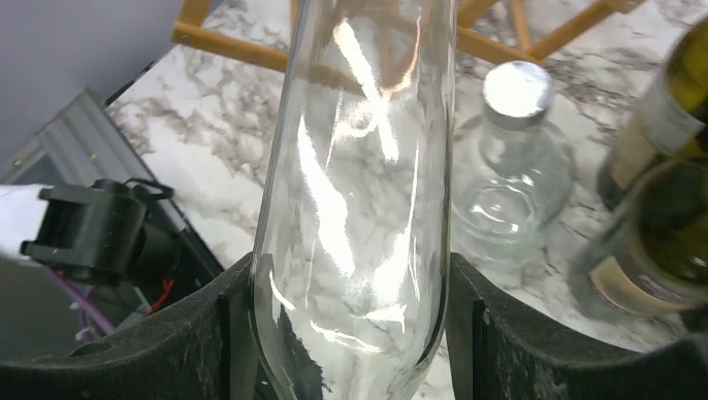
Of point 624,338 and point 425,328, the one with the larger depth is point 624,338.
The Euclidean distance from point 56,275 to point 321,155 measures 0.372 metres.
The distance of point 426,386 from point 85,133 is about 0.536 metres.
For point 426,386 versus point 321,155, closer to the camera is point 321,155.
